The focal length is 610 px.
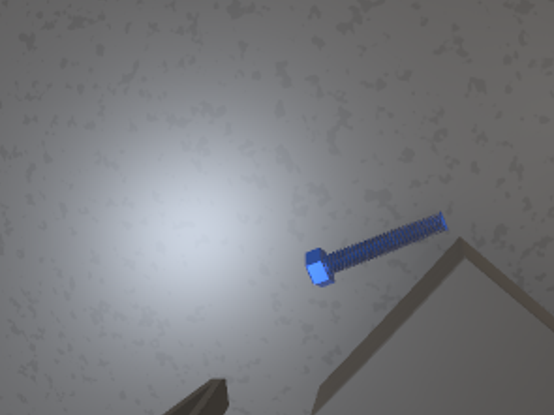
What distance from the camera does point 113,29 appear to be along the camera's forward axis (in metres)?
0.344

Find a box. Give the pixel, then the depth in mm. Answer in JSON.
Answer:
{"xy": [464, 389], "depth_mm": 298}

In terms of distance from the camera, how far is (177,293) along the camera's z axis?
36.7 cm

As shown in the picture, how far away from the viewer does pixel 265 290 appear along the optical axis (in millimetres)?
354

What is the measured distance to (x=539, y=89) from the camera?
298 mm

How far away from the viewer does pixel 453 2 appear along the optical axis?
0.299 metres

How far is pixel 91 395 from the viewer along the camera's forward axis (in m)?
0.399

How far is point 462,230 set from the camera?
322 mm

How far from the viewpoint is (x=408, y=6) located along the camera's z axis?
0.305 m

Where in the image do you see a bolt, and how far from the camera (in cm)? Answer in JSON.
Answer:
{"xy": [369, 248], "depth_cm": 32.2}
